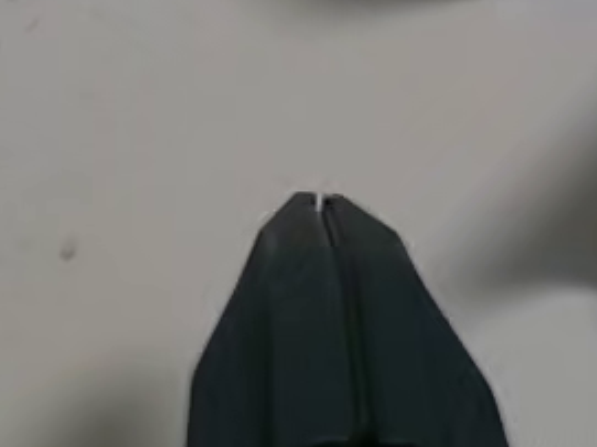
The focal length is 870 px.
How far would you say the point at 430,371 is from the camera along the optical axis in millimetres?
90

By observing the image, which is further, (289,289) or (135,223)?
(135,223)

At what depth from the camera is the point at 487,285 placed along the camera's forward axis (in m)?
0.17

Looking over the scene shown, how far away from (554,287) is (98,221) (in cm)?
9.9

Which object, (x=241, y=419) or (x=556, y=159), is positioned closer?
(x=241, y=419)

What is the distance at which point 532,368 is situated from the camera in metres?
0.16

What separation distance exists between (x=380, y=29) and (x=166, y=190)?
0.07 metres

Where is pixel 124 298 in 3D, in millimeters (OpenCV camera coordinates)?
(-37, 16, 186)

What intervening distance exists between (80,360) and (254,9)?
0.10m

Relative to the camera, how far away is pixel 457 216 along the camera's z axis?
0.599 ft

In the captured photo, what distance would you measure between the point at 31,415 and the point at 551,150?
122 mm

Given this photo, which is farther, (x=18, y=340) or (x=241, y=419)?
(x=18, y=340)

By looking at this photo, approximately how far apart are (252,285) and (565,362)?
8.0cm

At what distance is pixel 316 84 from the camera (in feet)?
0.69

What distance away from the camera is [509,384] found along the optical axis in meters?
0.16

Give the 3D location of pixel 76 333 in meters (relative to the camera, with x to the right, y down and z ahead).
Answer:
(-0.047, 0.023, 0.183)

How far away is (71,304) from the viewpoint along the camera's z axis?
18.7 cm

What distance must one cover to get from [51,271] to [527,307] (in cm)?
10.1

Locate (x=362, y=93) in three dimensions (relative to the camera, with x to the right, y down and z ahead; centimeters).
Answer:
(1.5, -3.1, 20.7)

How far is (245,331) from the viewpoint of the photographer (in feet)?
0.32

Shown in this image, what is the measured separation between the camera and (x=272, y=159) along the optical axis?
198 mm
